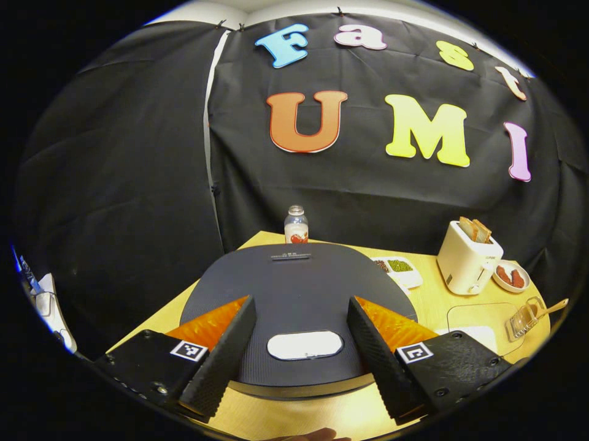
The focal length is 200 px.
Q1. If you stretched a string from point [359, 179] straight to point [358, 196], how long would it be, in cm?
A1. I get 6.9cm.

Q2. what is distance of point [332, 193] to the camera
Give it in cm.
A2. About 67.4cm.

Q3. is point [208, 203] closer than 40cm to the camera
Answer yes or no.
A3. no

